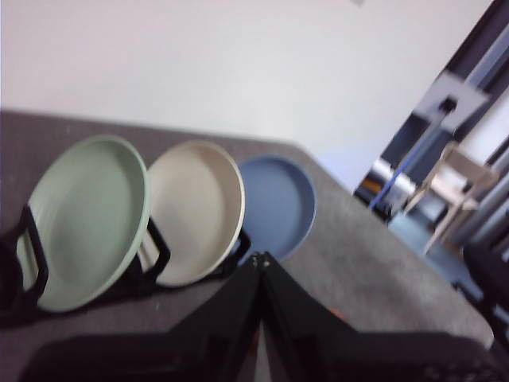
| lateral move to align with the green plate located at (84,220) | left: 8 inches |
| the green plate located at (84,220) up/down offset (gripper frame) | down: 4 inches |
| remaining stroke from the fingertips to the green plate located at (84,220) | 11 inches |
